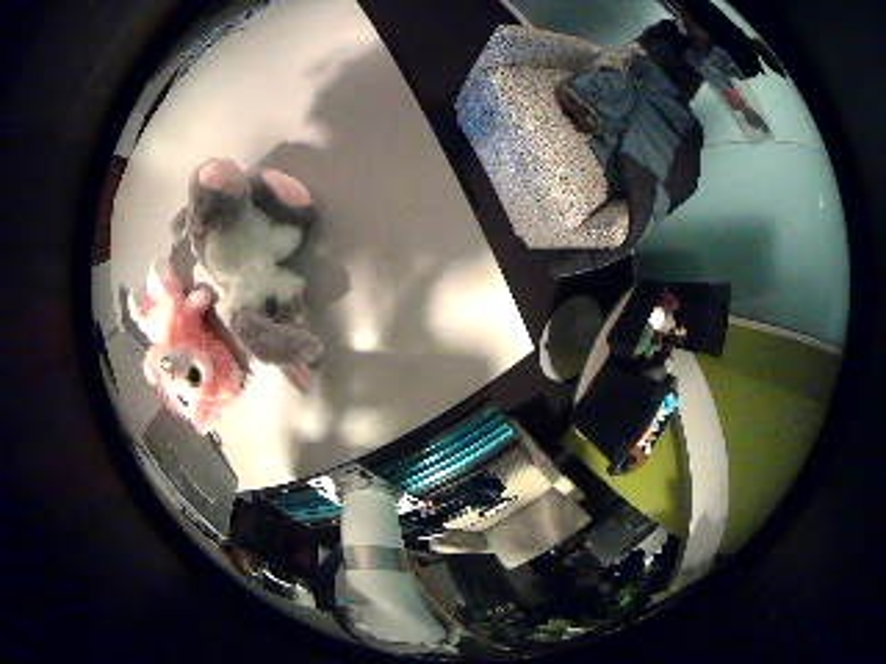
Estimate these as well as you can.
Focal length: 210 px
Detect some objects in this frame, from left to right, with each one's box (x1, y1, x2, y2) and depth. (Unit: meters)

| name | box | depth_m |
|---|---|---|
| speckled armchair | [457, 25, 629, 249] | 0.630 |
| black box | [573, 360, 673, 473] | 0.570 |

